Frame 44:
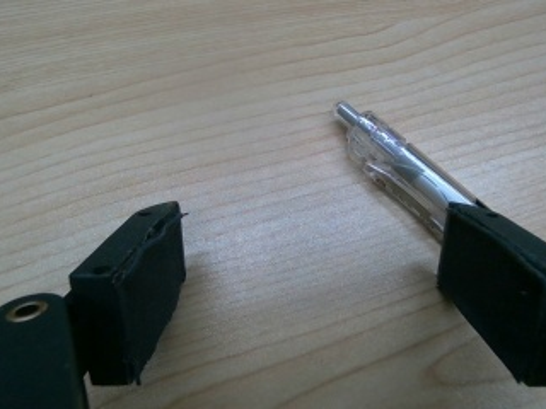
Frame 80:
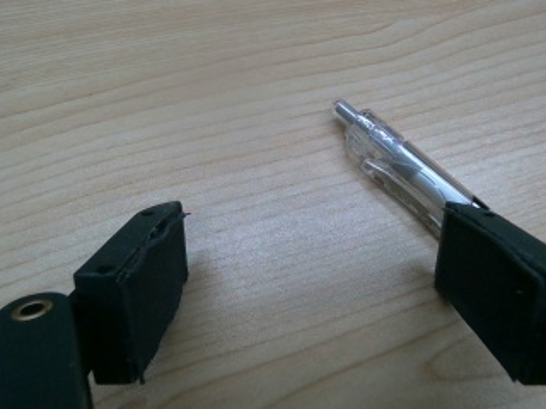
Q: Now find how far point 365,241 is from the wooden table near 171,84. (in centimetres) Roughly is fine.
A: 9 cm
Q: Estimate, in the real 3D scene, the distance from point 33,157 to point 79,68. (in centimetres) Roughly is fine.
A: 4 cm
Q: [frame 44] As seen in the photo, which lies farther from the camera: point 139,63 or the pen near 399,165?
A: point 139,63
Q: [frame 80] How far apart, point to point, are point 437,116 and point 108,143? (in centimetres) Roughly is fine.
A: 12 cm
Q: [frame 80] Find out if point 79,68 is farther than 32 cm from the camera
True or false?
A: false
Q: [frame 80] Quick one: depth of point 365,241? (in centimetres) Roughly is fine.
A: 11 cm
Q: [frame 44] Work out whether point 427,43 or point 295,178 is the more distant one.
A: point 427,43
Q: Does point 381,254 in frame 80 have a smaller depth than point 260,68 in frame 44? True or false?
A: true
